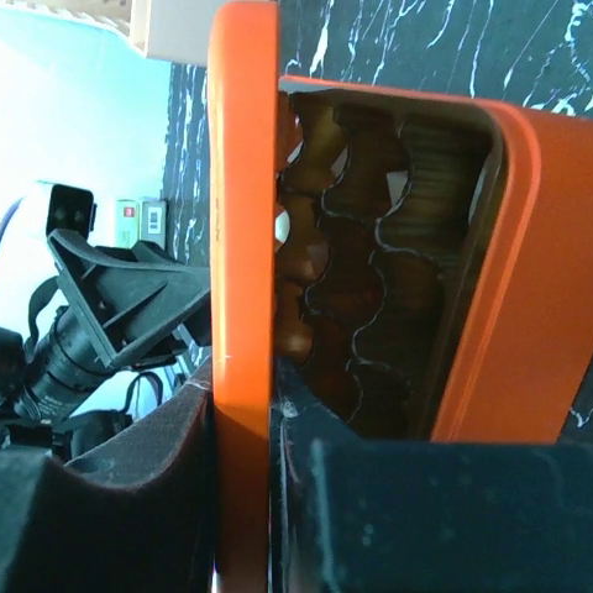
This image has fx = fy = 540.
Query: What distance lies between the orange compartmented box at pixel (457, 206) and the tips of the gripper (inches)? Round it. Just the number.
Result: 3
